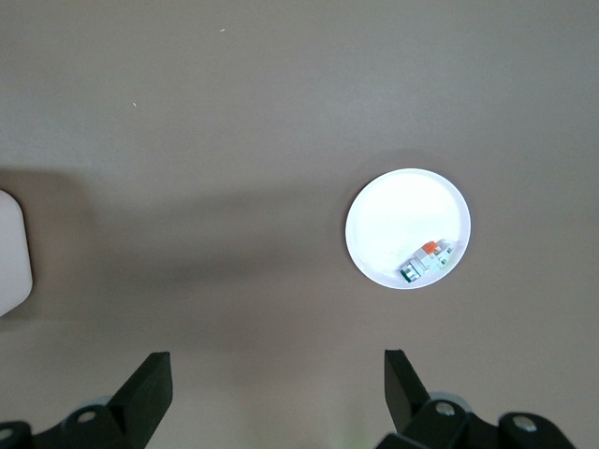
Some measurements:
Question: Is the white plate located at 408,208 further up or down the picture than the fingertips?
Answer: up

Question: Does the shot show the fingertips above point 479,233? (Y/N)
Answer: N

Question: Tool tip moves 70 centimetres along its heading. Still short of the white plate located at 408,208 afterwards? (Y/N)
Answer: N

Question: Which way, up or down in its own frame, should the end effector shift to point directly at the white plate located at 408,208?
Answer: up

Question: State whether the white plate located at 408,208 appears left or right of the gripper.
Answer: right

